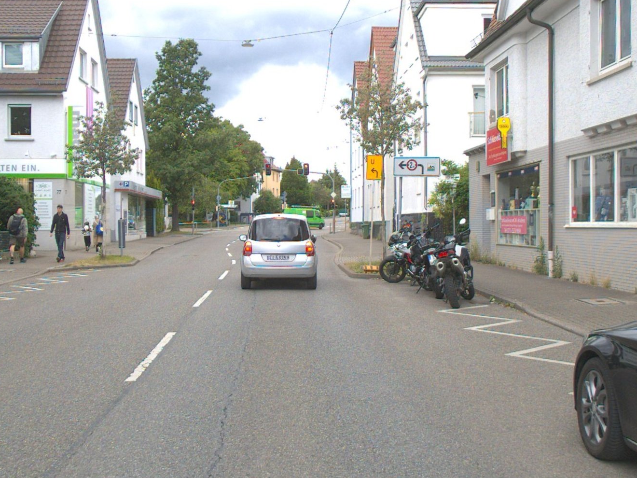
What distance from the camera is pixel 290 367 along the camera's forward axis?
26.9 ft

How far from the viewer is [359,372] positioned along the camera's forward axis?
26.2 ft

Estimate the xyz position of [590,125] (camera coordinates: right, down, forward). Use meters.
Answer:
(5.54, -2.21, 16.03)

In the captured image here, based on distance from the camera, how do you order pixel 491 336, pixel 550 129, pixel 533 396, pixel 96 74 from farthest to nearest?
pixel 96 74 → pixel 550 129 → pixel 491 336 → pixel 533 396

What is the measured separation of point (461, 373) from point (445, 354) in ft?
3.85

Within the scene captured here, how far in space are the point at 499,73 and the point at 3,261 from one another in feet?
54.8

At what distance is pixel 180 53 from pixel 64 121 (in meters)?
43.5

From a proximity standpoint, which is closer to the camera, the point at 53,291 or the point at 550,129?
the point at 53,291

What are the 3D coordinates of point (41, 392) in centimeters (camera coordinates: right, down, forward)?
(-246, 130, 687)

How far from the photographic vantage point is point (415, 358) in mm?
8782

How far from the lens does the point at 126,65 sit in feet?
168

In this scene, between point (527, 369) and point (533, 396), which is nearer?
point (533, 396)

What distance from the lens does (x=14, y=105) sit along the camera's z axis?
111 ft

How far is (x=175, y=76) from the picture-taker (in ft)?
240

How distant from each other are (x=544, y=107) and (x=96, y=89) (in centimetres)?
2728

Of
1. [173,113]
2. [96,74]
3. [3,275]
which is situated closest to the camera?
[3,275]

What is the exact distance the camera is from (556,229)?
18.5 metres

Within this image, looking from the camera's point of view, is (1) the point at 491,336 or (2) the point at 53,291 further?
(2) the point at 53,291

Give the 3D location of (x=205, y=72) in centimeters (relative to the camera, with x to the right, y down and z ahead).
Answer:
(-1114, -1564, 7606)

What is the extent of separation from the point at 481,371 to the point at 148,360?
11.5 feet

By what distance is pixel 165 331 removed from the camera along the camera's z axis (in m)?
10.4

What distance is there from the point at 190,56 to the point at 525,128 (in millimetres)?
59952

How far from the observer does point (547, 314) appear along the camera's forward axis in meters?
12.8
